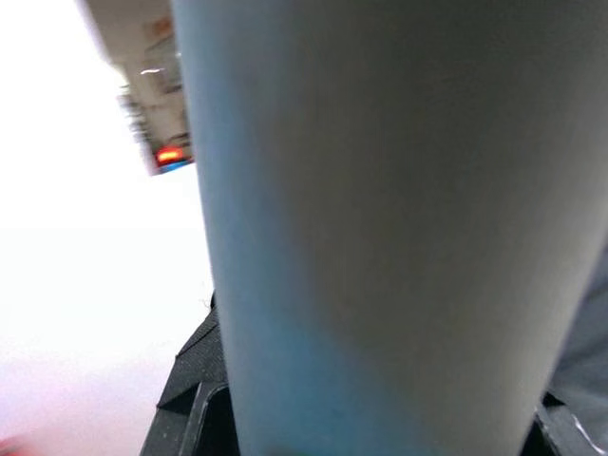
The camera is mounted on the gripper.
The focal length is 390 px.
What's the range from the camera to the point at (230, 28), in metres? Leave out the unit. 0.037
Give me the depth of the point at (464, 213). Report lengths in metres. Leave out the unit. 0.040
Given the point at (201, 390) and the point at (288, 185), return the one closer to the camera. point at (288, 185)
What's the z-distance of the point at (514, 80) from the camera, in metres? Leave out the unit. 0.036
Find the distance between the point at (291, 108) and the camera. Report lengths in metres. Leave out the unit. 0.038
camera to the point at (327, 312) distance pls
Report lengths in metres. Leave out the unit. 0.047
What's the straight distance from the point at (514, 80) over to the point at (291, 108), in metres? Leave out the unit. 0.021
